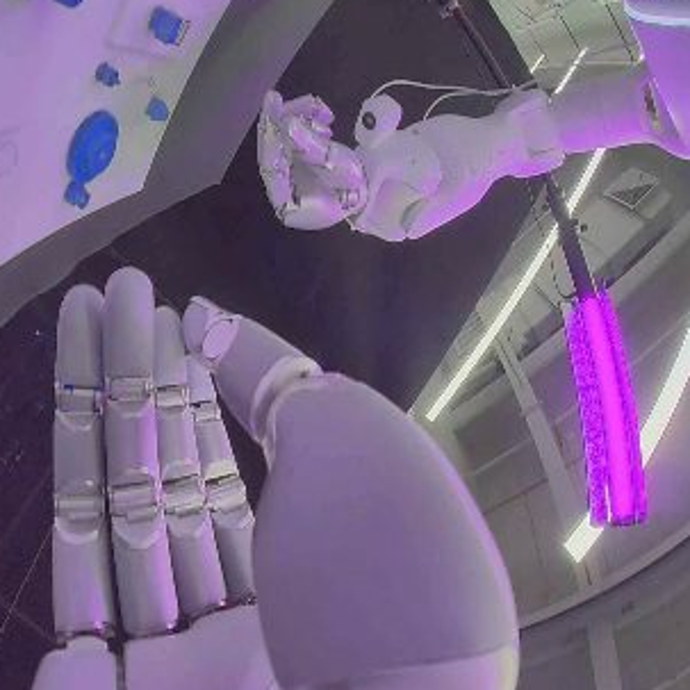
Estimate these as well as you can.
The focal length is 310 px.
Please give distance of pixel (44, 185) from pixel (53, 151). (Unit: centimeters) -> About 3 centimeters.
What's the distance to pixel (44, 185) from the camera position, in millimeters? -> It's 173 millimeters away.
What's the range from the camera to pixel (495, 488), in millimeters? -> That's 2488 millimeters.
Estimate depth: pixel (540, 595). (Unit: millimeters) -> It's 1745 millimeters away.
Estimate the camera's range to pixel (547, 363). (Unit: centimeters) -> Depth: 258 centimeters.
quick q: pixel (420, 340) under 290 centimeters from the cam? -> yes
